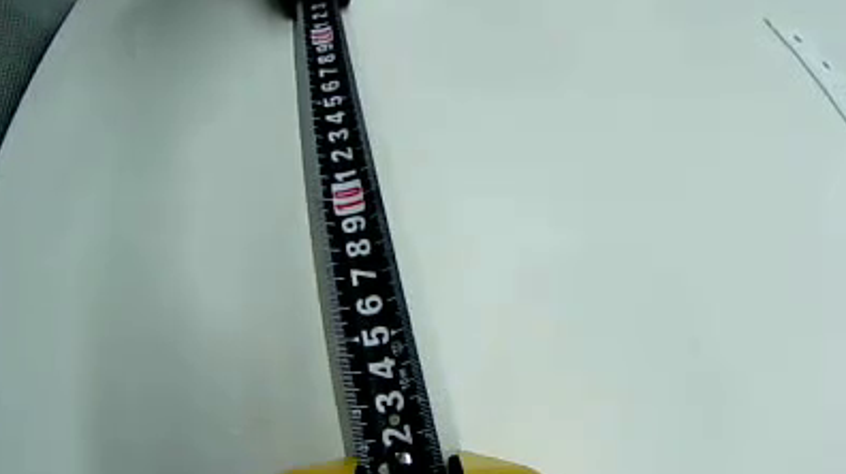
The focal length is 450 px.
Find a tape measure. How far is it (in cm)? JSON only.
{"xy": [370, 340], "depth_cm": 13.2}
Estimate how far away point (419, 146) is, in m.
0.181
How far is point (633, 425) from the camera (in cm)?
12.7
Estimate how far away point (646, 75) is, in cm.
20.4
